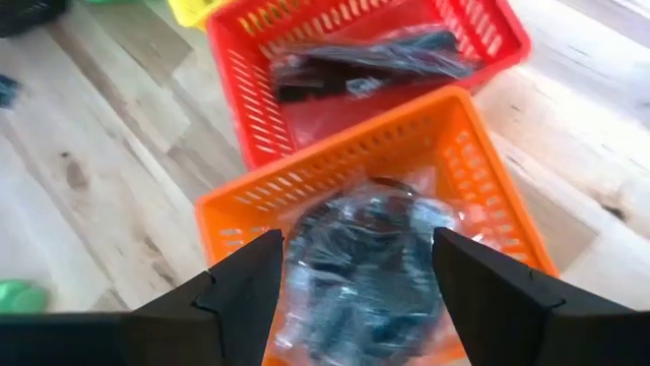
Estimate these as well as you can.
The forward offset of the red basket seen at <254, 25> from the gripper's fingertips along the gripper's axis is 14.6 cm.
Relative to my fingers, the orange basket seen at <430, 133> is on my right.
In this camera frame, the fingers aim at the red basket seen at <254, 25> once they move up.
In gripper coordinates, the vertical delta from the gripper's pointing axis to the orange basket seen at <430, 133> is 1.8 cm up.
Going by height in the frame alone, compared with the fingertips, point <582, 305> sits lower.
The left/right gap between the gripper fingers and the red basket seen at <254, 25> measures 6.2 cm to the left.
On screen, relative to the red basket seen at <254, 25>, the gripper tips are lower.
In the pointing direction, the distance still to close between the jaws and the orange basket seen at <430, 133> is 8.2 cm.
